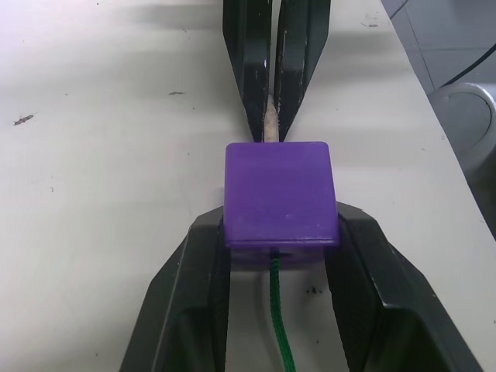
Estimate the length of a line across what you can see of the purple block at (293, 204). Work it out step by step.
True size ≈ 2.9 cm
Opposite edges: (224, 204), (336, 204)
Apparent size = 336 - 224 = 112 px
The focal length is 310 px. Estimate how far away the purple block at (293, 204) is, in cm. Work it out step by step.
Distance = focal length * true size / apparent size = 310 * 2.9 / 112 = 8.0 cm
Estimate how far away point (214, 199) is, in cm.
10.8
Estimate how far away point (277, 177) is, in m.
0.081
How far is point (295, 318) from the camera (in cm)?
8.9
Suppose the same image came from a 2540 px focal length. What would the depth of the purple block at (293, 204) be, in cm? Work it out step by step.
Distance = focal length * true size / apparent size = 2540 * 2.9 / 112 = 65.8 cm
